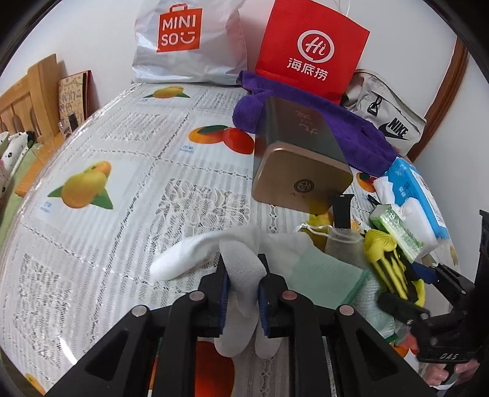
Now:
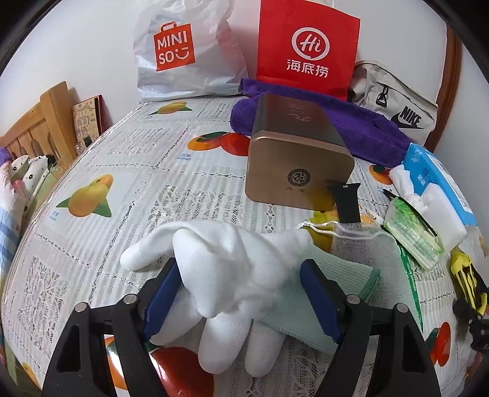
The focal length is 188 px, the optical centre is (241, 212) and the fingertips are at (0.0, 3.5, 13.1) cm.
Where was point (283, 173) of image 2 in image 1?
[291, 181]
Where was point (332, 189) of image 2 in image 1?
[331, 198]
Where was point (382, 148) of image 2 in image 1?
[370, 159]
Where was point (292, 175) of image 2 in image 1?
[299, 184]
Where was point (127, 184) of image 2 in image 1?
[128, 174]
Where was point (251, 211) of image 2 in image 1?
[256, 211]
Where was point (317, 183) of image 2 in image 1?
[317, 191]
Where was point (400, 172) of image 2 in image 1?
[384, 183]
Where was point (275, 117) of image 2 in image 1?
[286, 126]
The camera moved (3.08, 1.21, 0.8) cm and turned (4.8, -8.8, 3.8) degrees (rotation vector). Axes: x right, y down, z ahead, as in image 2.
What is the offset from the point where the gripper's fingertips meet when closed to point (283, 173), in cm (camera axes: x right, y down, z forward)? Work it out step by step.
Match in image 1: (291, 181)
Lens distortion: small
Without the rotation = (291, 181) rotated by (-4.8, 8.8, -3.8) degrees = (321, 191)
Disparity in x = 321 - 283 = 38 px
Pixels from centre = 321 - 241 = 80 px
Depth = (focal length * move right - pixels from centre * move ahead) / disparity = (188 * 3.08 - 80 * 0.8) / 38 = (579.04 - 64) / 38 = 515.04 / 38 = 13.6 cm
Right of the camera = (x - centre x) * depth / focal length = (283 - 241) * 13.6 / 188 = 3.0 cm
Down from the camera = (y - centre y) * depth / focal length = (173 - 212) * 13.6 / 188 = -2.8 cm
From the fingertips = (right, down, depth) - fingertips = (3.0, -2.8, 13.6) - (0.0, 3.5, 13.1) = (3.0, -6.3, 0.5) cm
Between the fingers? no
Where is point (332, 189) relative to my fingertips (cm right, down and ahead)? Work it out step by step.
Match in image 1: (331, 198)
Lens distortion: small
Without the rotation = (331, 198) rotated by (-4.8, 8.8, -3.8) degrees = (368, 206)
Disparity in x = 368 - 332 = 36 px
Pixels from centre = 368 - 241 = 127 px
Depth = (focal length * move right - pixels from centre * move ahead) / disparity = (188 * 3.08 - 127 * 0.8) / 36 = (579.04 - 101.6) / 36 = 477.44 / 36 = 13.3 cm
Right of the camera: about 7.0 cm
Down from the camera: about -1.7 cm
From the fingertips = (right, down, depth) - fingertips = (7.0, -1.7, 13.3) - (0.0, 3.5, 13.1) = (7.0, -5.2, 0.2) cm
Between the fingers? no
